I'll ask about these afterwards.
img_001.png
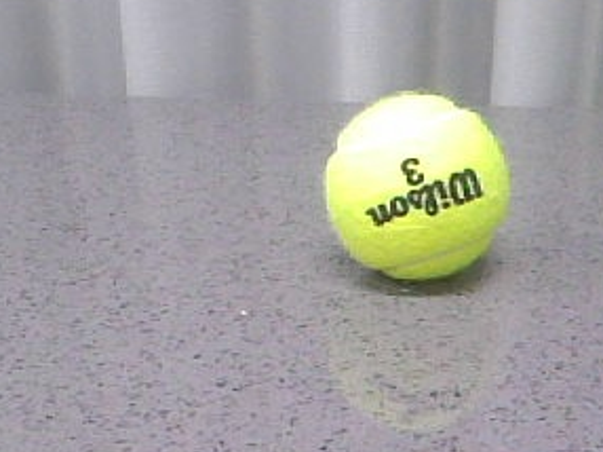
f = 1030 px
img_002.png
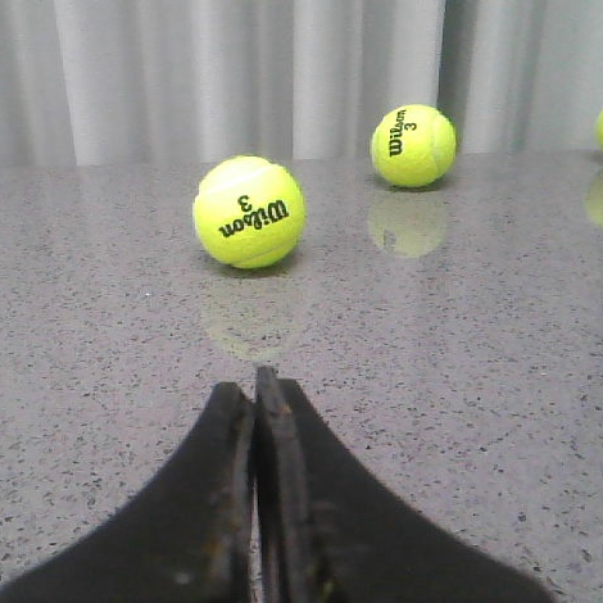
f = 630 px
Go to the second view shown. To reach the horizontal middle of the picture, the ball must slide left.
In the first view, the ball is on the right.
